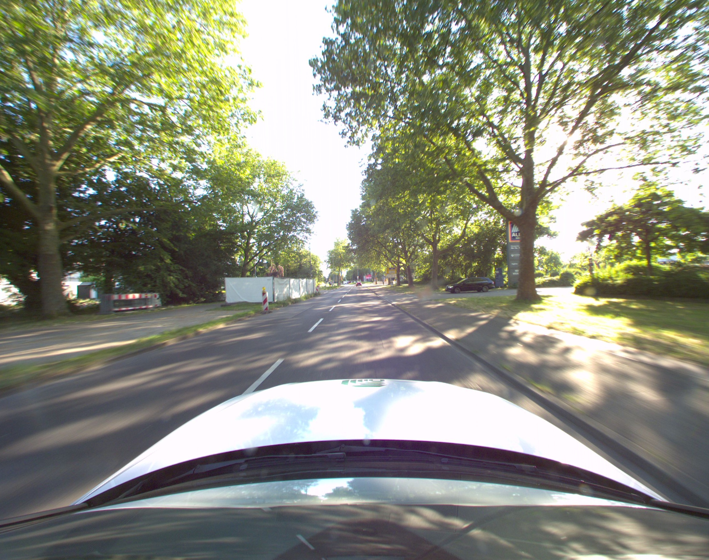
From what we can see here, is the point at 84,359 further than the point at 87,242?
No

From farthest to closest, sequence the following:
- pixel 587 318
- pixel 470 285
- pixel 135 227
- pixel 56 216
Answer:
pixel 470 285 → pixel 135 227 → pixel 56 216 → pixel 587 318

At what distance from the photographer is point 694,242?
15.2m

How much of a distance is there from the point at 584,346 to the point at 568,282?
28127 millimetres

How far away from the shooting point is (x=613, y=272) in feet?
58.9

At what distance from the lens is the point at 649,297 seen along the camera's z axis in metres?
14.5

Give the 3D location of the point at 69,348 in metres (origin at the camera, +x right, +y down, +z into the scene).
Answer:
(-8.32, 1.98, 7.60)

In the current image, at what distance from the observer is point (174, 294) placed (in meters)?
22.5

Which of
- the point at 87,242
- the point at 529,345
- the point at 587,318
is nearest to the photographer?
the point at 529,345

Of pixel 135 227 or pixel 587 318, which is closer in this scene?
pixel 587 318

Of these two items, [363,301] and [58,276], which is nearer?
[58,276]

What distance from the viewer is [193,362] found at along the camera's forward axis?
6.03 metres

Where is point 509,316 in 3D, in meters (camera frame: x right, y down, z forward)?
(5.67, 1.43, 10.02)

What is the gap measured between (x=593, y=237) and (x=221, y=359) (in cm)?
2337

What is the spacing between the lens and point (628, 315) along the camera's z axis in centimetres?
914

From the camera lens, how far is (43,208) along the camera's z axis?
498 inches

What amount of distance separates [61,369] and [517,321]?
12.2 m

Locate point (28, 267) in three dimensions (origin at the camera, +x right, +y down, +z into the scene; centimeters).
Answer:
(-1589, -51, 1272)

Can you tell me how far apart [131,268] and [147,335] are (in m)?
13.0

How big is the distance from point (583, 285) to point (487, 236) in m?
15.8

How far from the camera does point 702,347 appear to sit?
196 inches

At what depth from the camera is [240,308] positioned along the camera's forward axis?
18.6 metres

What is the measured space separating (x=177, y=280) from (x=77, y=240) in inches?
247
